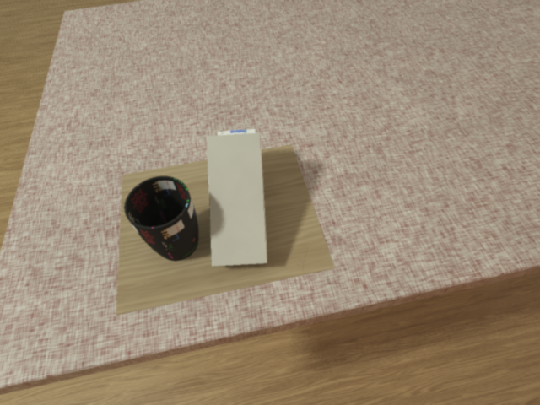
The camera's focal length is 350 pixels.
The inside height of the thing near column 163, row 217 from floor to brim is 9 cm.
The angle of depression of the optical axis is 55 deg.
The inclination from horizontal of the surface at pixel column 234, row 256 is 30 deg.
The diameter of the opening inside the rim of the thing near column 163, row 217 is 7 cm.
